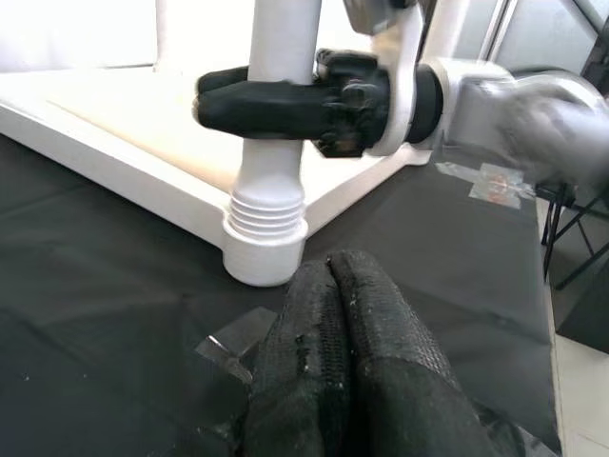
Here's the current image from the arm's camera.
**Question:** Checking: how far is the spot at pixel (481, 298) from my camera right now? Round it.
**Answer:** Along the camera's viewing axis, the spot at pixel (481, 298) is 11 in out.

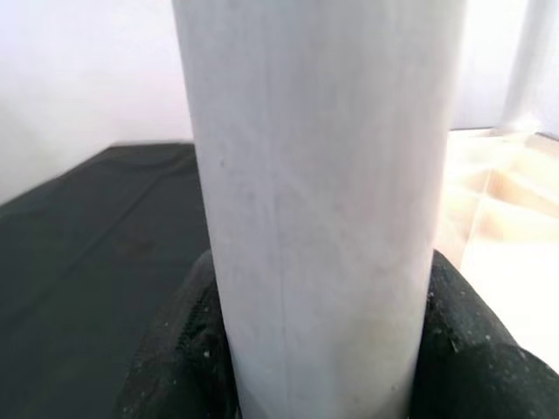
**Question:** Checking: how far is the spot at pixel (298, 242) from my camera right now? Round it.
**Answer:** Along the camera's viewing axis, the spot at pixel (298, 242) is 2 in out.

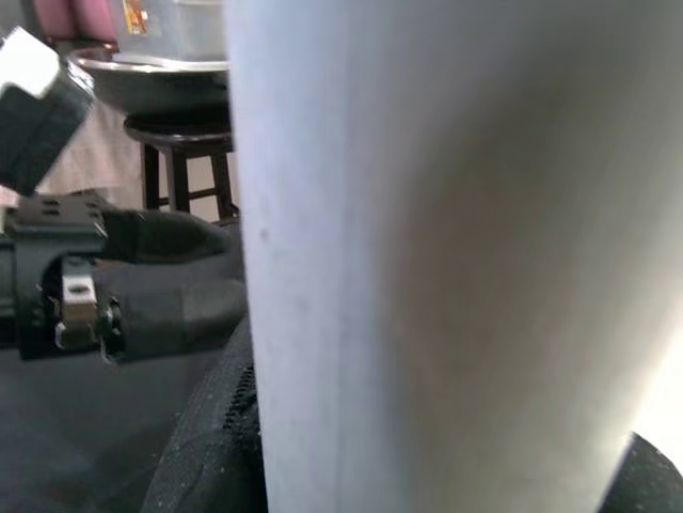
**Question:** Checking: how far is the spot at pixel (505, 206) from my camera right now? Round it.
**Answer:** Along the camera's viewing axis, the spot at pixel (505, 206) is 2 in out.

